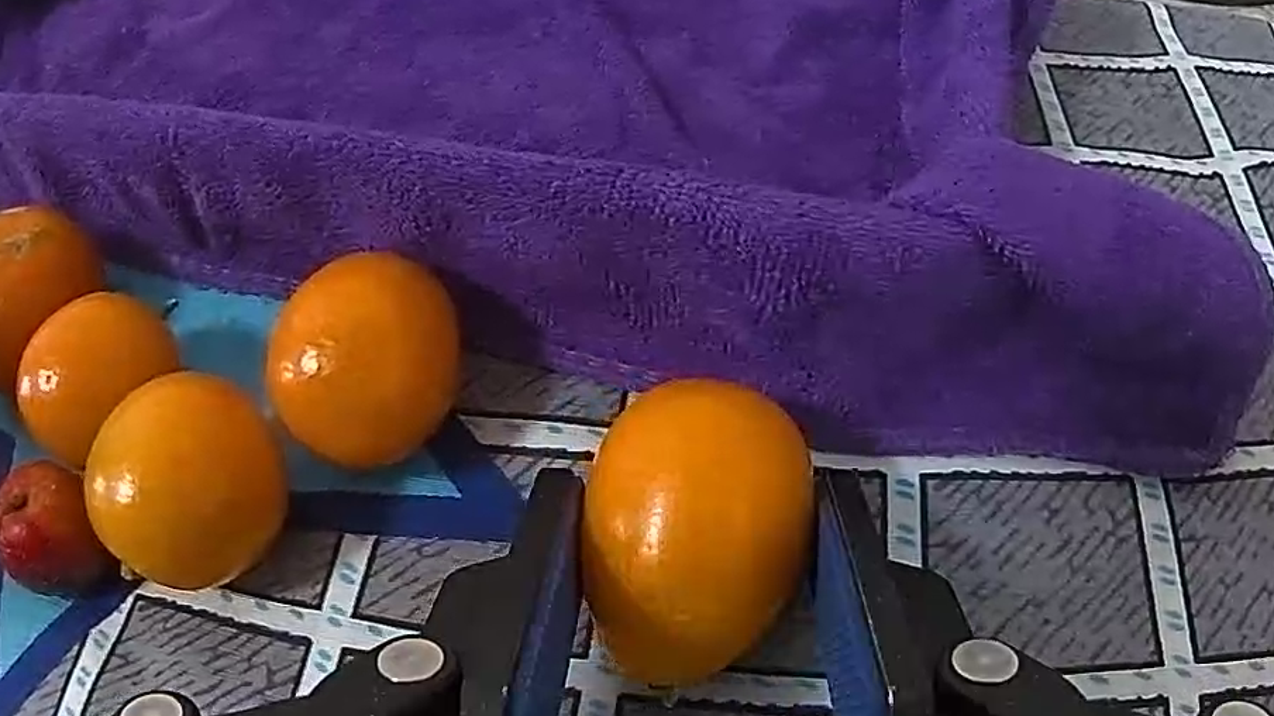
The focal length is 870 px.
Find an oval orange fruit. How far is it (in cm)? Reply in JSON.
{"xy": [699, 484], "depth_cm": 10.2}
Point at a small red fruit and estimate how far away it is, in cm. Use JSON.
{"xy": [42, 534], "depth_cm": 10.8}
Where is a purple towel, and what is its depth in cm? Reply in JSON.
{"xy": [661, 57], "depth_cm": 19.8}
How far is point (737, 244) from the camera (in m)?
0.125
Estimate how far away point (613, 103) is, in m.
0.185
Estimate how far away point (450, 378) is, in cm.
13.2
